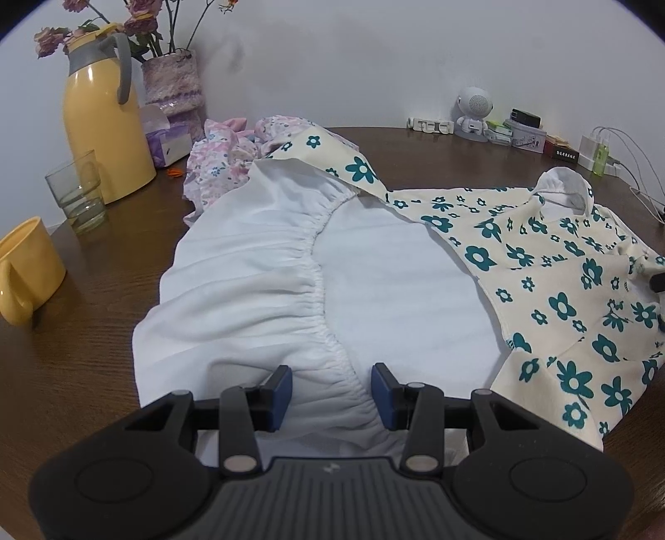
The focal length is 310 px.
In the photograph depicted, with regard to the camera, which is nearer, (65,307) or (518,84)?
(65,307)

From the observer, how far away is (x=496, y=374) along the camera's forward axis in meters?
0.161

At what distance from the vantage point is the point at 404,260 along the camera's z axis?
0.238 meters

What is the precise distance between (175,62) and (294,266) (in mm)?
572

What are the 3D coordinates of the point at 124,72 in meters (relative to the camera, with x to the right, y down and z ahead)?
(-0.295, -0.324, 0.273)

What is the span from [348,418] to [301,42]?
0.714 m

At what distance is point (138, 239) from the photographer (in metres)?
0.296

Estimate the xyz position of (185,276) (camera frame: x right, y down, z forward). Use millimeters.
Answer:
(-108, -17, 212)

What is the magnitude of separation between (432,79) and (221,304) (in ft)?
2.287

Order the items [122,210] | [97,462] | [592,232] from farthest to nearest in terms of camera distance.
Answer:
[122,210] → [592,232] → [97,462]

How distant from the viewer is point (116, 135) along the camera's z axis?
0.337 metres

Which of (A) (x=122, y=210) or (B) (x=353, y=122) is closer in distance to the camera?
(A) (x=122, y=210)

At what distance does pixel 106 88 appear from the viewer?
0.918 feet

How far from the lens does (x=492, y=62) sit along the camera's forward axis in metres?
0.498

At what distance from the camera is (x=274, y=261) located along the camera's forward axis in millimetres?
224

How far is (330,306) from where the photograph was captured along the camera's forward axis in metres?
0.202

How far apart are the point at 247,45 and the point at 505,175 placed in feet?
1.956

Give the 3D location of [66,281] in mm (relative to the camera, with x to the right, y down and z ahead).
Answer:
(-295, -19, 251)

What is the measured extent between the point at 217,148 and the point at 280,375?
0.258 meters

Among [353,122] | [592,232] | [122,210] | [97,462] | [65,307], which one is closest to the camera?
[97,462]

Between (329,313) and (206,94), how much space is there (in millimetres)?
675

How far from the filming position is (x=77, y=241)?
312 mm
